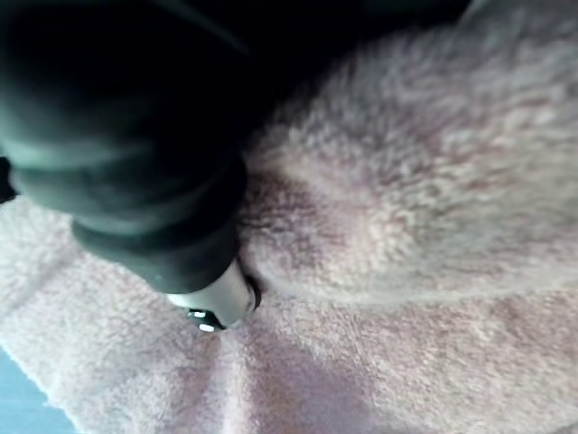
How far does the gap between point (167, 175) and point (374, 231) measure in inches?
2.39

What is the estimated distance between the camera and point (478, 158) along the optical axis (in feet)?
0.198

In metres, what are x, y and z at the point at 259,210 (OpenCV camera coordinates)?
(-0.008, -0.006, 0.100)

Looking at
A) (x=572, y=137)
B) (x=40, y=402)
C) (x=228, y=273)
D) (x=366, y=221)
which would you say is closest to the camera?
(x=572, y=137)

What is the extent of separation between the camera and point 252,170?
0.090 m

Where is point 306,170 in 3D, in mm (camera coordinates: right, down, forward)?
(8, -17, 82)

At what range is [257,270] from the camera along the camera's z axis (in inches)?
4.48

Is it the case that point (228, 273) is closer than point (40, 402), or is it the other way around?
point (228, 273)

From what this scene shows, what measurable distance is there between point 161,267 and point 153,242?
0.016 metres

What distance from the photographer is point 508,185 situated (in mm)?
65

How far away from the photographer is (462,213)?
0.075 meters

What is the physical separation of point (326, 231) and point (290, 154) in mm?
30

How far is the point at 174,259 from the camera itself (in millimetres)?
82

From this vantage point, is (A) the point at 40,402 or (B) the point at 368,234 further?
(A) the point at 40,402

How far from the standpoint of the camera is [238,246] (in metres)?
0.109

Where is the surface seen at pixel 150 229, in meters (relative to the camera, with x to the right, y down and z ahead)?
(-0.032, 0.000, 0.067)

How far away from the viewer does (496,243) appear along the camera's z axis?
86mm

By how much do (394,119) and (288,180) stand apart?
0.116ft

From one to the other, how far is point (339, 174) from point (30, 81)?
2.55 inches

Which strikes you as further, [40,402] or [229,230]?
[40,402]

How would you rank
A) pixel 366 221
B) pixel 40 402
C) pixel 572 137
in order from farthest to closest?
pixel 40 402 > pixel 366 221 > pixel 572 137

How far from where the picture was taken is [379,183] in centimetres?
7.2

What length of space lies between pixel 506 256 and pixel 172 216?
106 mm
